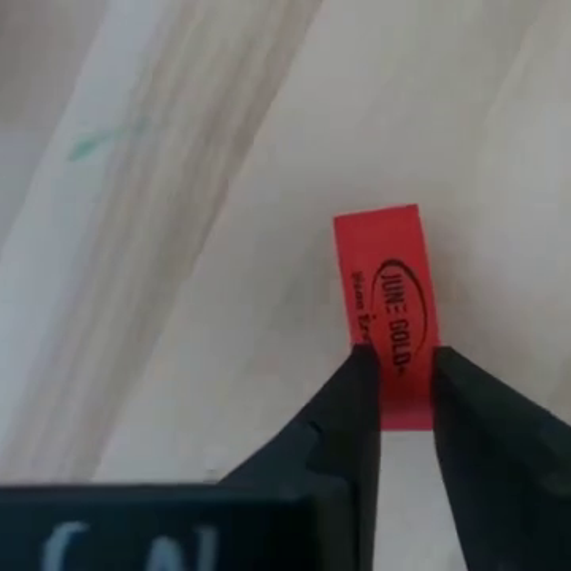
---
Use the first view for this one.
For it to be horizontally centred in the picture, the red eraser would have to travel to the left.
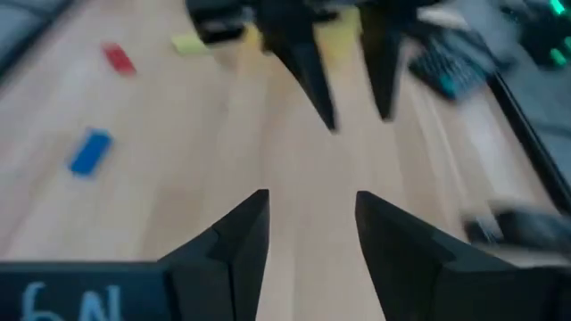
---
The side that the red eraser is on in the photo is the left.
